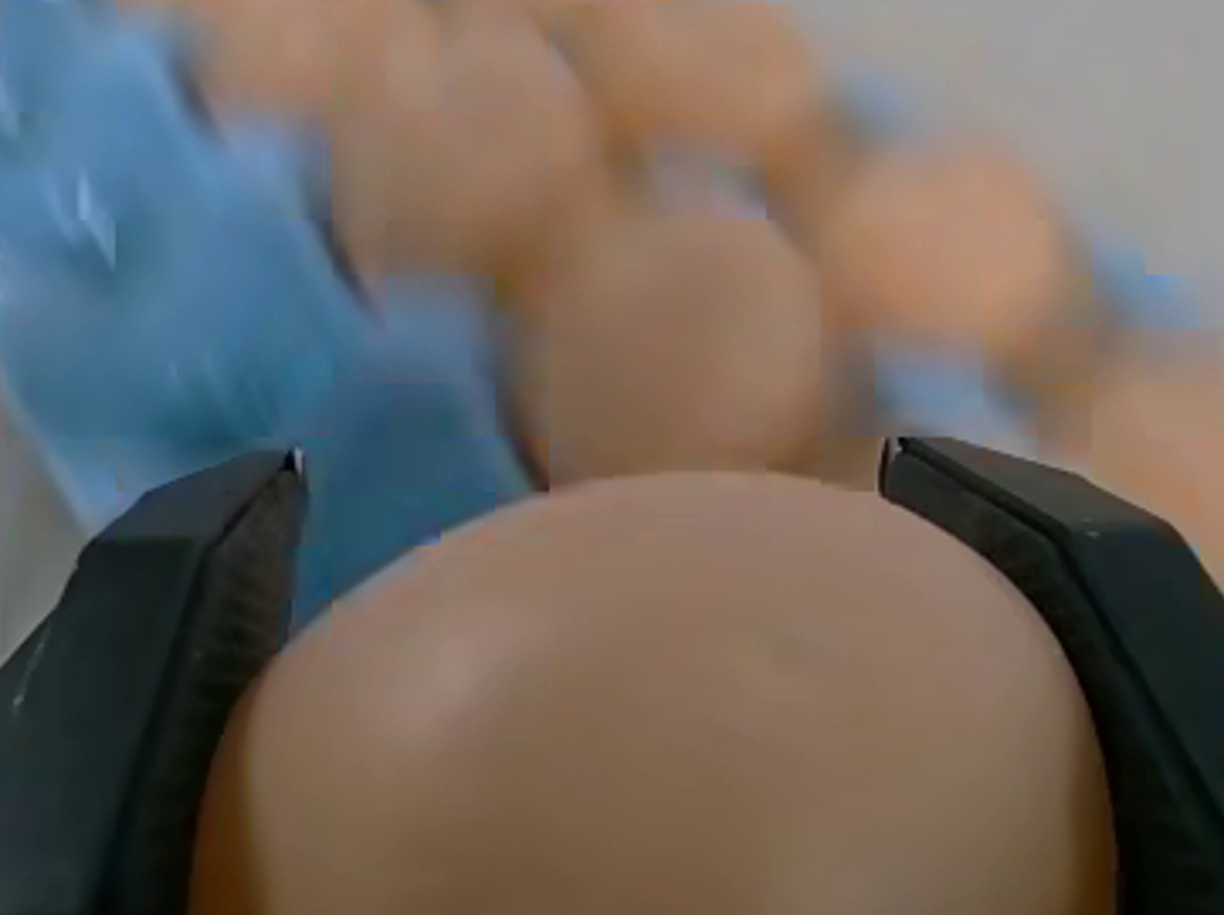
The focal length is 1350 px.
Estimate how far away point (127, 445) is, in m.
0.185
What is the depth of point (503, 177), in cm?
20.1
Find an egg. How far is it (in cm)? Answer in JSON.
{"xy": [659, 842], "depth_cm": 6.0}
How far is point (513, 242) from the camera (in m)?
0.196
